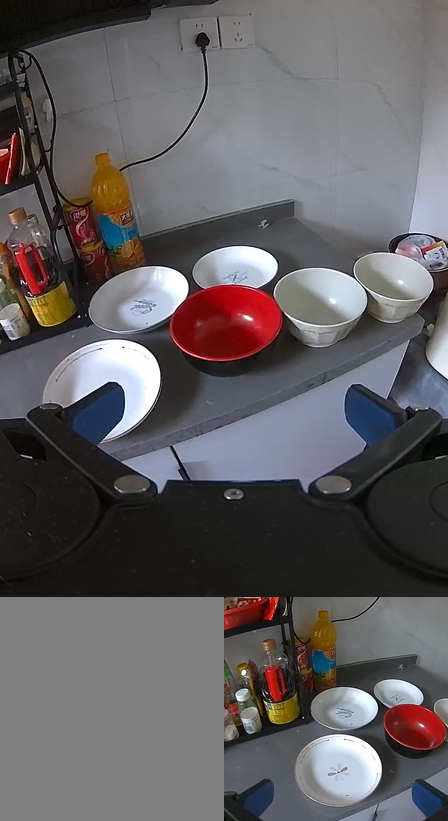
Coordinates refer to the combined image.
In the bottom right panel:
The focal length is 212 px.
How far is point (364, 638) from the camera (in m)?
0.743
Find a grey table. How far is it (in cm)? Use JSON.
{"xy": [255, 763], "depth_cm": 51.6}
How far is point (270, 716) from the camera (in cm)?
57.2
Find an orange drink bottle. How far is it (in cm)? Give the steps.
Pixel: (322, 652)
Opposite edges: (311, 650), (336, 650)
Size in pixels = 336 - 311 = 25 px
Physical size ≈ 7.8 cm
Depth = focal length × physical size / size in pixels = 212 × 7.8 / 25 = 66.1 cm
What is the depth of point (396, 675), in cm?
83.6
